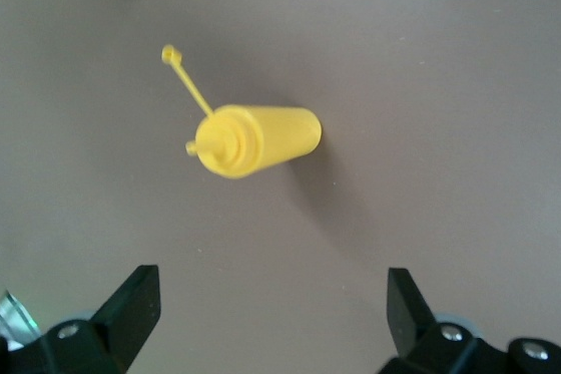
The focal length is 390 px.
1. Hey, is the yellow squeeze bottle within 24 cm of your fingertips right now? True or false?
True.
